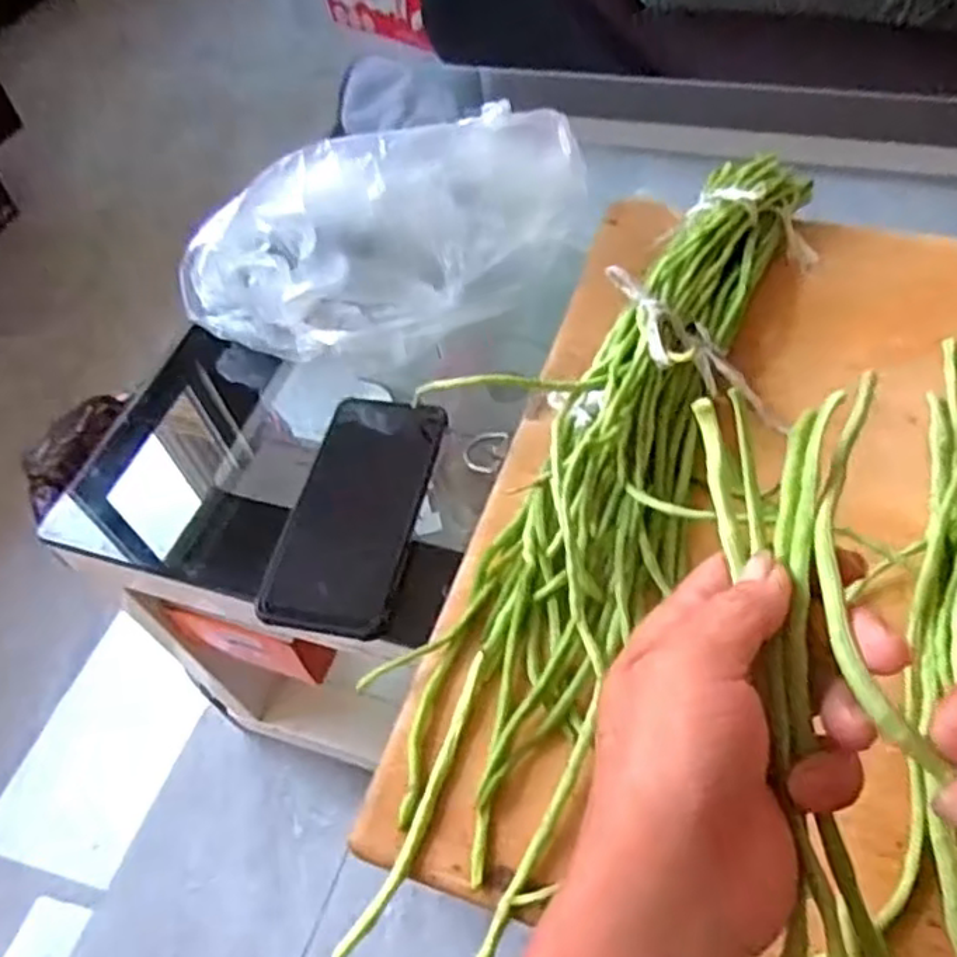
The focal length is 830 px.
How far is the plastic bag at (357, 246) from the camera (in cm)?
58.0
